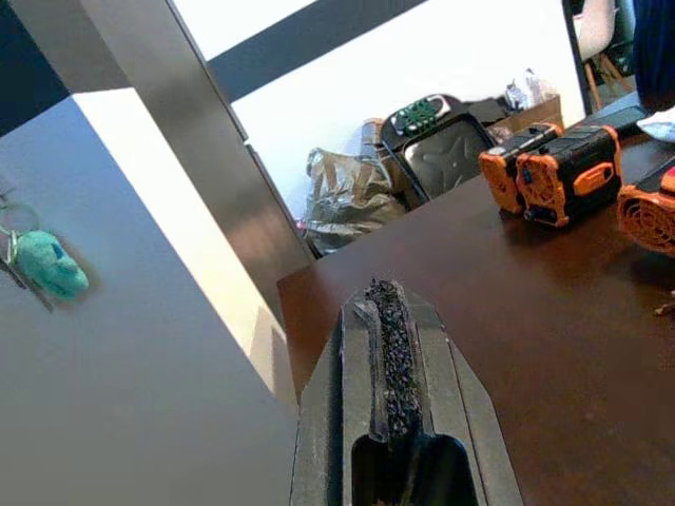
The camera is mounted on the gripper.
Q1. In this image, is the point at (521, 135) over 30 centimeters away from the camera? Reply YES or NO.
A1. YES

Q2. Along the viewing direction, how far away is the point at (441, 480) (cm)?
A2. 7.1 centimeters

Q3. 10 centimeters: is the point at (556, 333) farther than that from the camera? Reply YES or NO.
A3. YES

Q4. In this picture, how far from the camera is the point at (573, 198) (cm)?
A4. 40.8 centimeters

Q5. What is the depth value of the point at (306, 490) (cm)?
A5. 6.3 centimeters

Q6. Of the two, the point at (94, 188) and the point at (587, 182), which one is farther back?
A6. the point at (94, 188)

